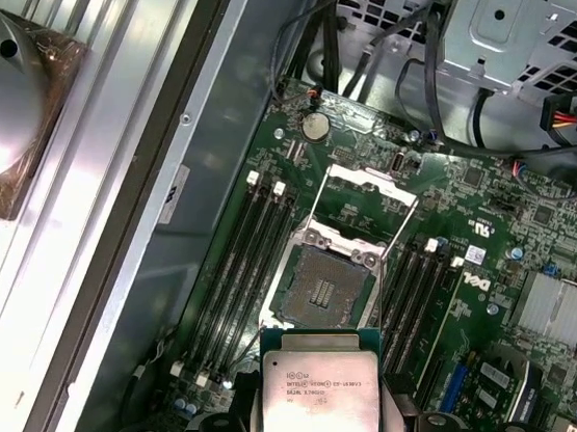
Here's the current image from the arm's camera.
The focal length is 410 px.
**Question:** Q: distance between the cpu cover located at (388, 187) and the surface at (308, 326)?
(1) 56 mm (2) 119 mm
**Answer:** (2) 119 mm

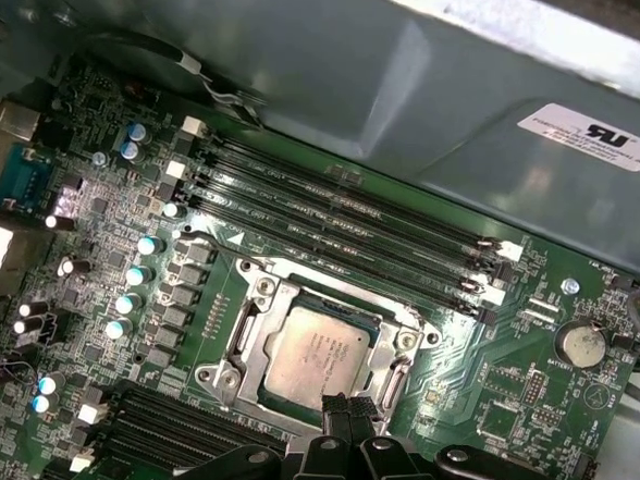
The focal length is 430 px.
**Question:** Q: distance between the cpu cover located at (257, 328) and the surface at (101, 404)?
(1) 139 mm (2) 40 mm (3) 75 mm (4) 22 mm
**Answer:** (3) 75 mm

